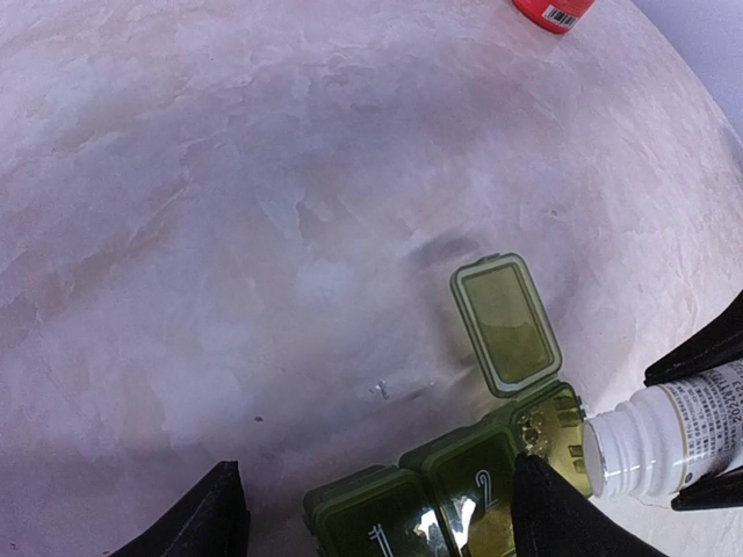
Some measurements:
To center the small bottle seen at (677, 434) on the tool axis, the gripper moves 7.7 cm to the right and 1.6 cm up.
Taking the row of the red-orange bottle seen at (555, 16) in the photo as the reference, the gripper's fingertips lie below it.
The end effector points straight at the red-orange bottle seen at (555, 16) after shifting 12.3 cm to the right and 15.0 cm up.
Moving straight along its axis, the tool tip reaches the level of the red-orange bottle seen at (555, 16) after 21.1 cm.
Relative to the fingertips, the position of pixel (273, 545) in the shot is lower.
